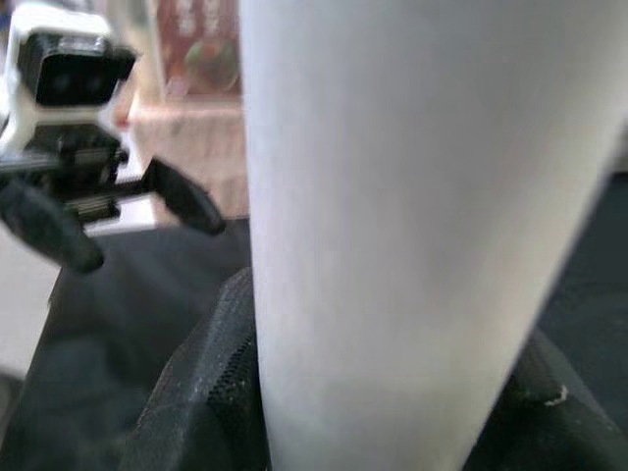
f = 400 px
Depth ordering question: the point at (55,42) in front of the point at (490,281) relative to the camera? no
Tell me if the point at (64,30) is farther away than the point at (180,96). no
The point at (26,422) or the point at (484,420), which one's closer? the point at (484,420)
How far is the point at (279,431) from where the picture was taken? 0.063 meters
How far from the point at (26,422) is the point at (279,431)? 0.270 meters
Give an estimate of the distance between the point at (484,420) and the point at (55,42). 0.236 meters
